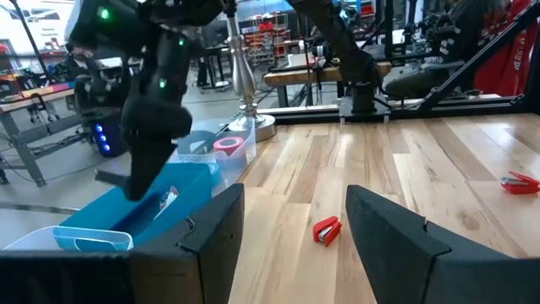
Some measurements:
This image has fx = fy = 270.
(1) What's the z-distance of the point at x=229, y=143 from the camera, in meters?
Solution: 0.564 m
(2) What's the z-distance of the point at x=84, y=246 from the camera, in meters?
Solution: 0.300 m
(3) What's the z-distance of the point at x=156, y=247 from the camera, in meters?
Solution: 0.060 m
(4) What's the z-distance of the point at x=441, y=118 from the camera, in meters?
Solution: 0.682 m
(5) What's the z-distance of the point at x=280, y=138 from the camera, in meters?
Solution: 0.720 m
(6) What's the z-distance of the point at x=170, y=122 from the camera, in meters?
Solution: 0.281 m
